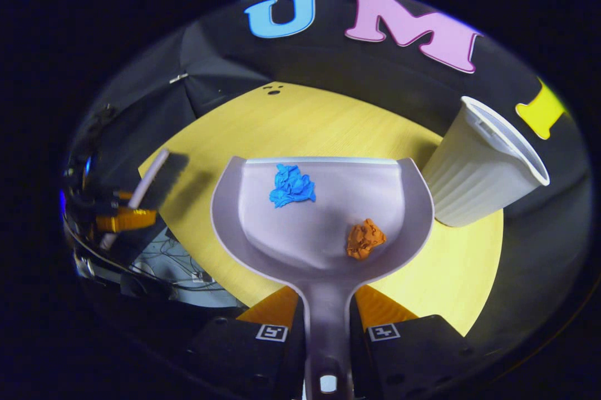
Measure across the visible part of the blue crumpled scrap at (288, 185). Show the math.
Physical size ≈ 4.4 cm
Edge pixels: (274, 185), (314, 185)
Size in the image = 314 - 274 = 40 px
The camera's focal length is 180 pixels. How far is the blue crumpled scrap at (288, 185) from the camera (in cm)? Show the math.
Distance from the camera = focal length * physical size / size in the image = 180 * 4.4 / 40 = 19.8 cm
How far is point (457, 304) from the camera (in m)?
0.187
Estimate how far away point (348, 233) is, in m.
0.172
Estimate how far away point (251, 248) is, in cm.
14.8
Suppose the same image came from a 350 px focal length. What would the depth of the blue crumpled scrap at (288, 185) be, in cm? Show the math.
Distance from the camera = focal length * physical size / size in the image = 350 * 4.4 / 40 = 38.5 cm
